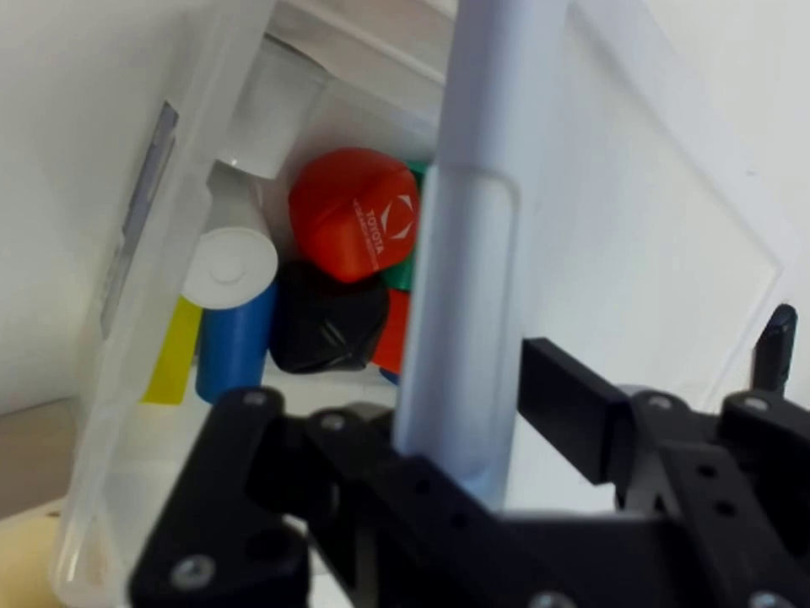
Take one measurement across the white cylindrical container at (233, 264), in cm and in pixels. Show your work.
Actual span ≈ 5.5 cm
Edge pixels: (222, 309), (252, 184)
Apparent span = sqrt((252 - 222)^2 + (309 - 184)^2) = 129 px
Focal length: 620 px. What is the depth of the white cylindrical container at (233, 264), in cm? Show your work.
Depth = focal length * actual span / apparent span = 620 * 5.5 / 129 = 26.4 cm
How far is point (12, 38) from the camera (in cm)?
20.9
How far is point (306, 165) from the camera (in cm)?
28.6
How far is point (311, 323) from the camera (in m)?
0.284
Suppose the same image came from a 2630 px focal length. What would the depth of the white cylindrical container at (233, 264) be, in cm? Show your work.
Depth = focal length * actual span / apparent span = 2630 * 5.5 / 129 = 112.1 cm
